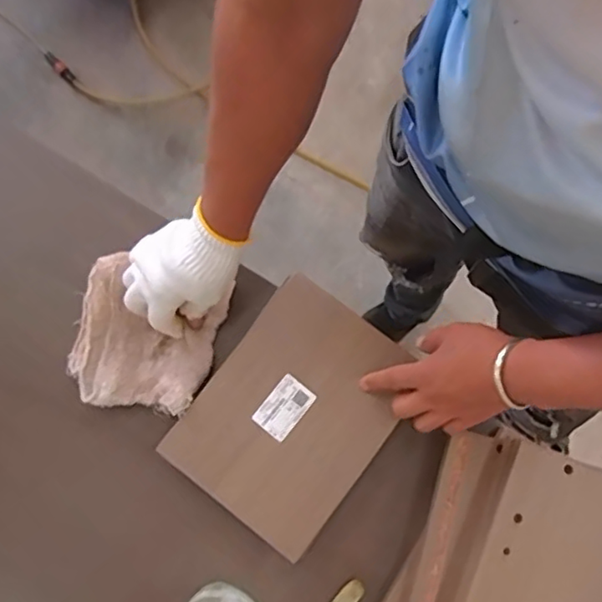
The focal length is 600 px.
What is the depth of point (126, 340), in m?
0.63
